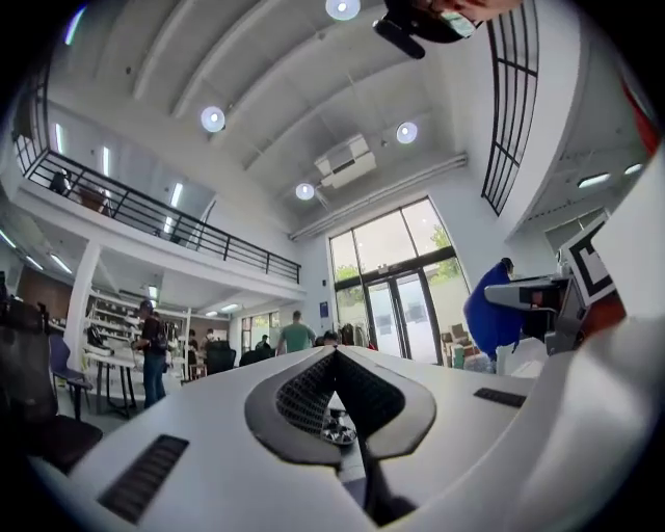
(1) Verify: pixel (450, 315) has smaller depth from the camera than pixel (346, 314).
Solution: Yes
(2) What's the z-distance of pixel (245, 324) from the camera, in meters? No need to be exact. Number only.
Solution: 7.0
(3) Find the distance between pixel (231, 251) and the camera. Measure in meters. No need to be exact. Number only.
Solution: 3.8
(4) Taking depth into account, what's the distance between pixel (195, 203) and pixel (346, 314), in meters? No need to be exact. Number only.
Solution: 6.4
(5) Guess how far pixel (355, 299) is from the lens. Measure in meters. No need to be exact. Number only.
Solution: 4.8
